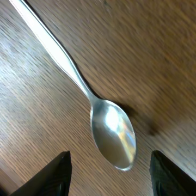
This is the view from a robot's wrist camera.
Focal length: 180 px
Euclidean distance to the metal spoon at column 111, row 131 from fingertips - 0.7 in
